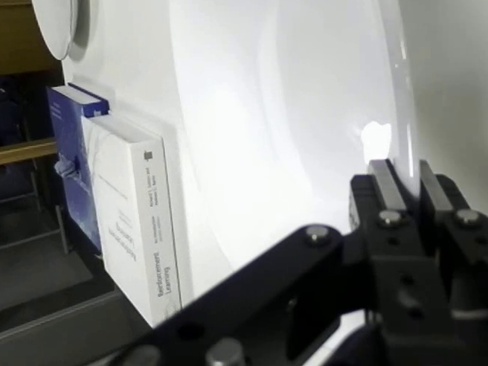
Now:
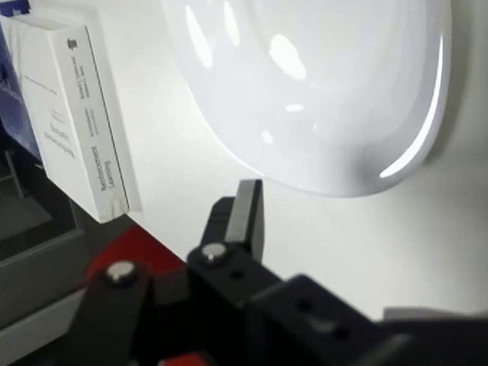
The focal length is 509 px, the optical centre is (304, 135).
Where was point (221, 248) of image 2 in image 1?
on the gripper
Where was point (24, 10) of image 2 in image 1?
[104, 111]
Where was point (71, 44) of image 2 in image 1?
[147, 155]
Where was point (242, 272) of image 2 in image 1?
on the gripper
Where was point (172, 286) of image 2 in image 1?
on the gripper
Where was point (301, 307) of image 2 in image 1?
on the gripper
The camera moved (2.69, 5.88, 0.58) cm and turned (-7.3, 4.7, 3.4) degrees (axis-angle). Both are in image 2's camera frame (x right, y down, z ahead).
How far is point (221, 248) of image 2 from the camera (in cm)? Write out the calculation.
Match in image 1: it moves with the camera, so can't triangulate
Depth ≈ 11.5 cm
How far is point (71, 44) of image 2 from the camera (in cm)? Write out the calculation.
Match in image 1: (147, 155)
Lens distortion: small
With the camera's turn undone = (147, 155) rotated by (7.3, -4.7, -3.4) degrees = (99, 101)
Shift in y = 101 − 44 = 57 px
Pixels from centre = 101 − 135 = -34 px
Depth = (focal length × move down − pixels from centre × move ahead) / shift = (509 × 5.88 − (-34) × 0.58) / 57 = (2992.92 − (-19.72)) / 57 = 3012.64 / 57 = 52.9 cm
